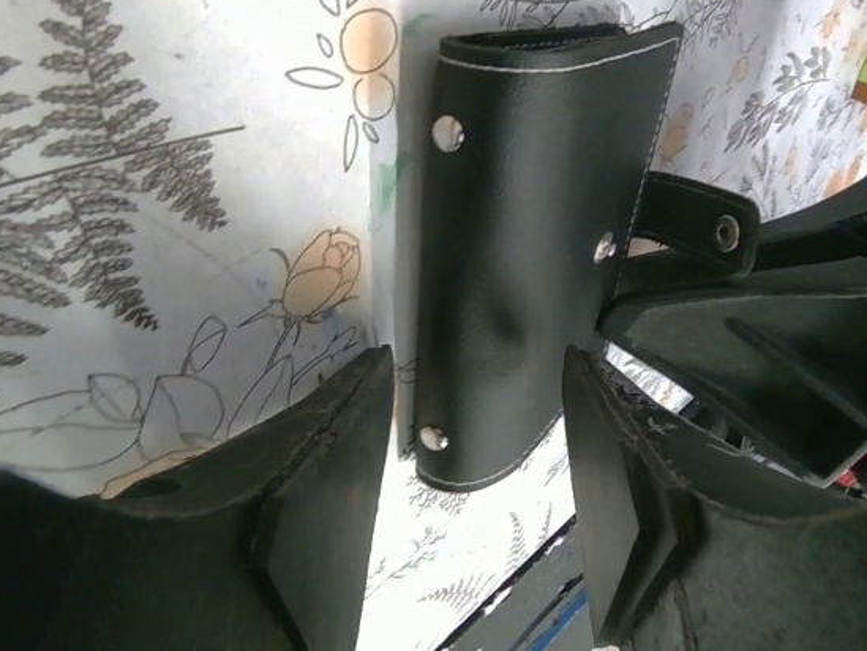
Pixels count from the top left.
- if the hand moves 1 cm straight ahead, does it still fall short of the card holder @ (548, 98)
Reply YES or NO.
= YES
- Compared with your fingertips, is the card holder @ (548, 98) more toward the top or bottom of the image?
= top
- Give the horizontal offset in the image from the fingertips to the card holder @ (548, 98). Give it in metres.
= 0.013 right
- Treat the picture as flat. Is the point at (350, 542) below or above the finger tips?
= below
